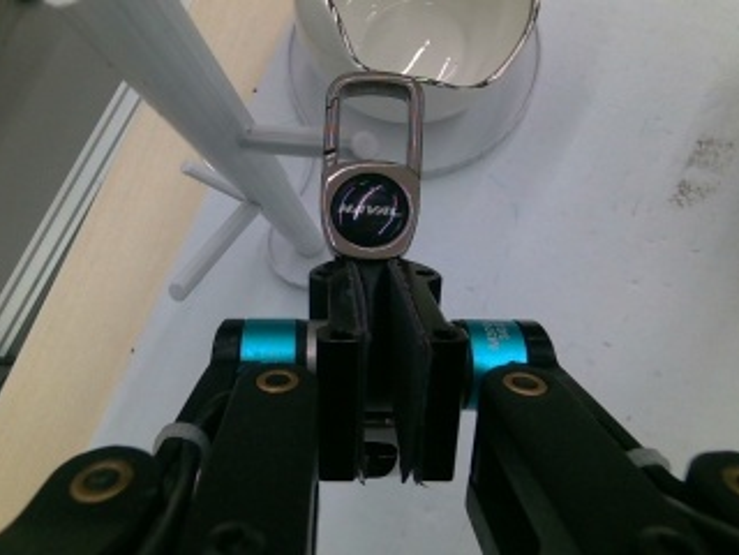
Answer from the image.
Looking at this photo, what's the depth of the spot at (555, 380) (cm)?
Around 7.7 cm
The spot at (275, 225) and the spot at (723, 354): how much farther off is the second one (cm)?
Around 7.0 cm
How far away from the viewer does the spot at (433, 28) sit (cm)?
Around 30.4 cm
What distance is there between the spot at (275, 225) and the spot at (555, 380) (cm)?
Around 19.2 cm
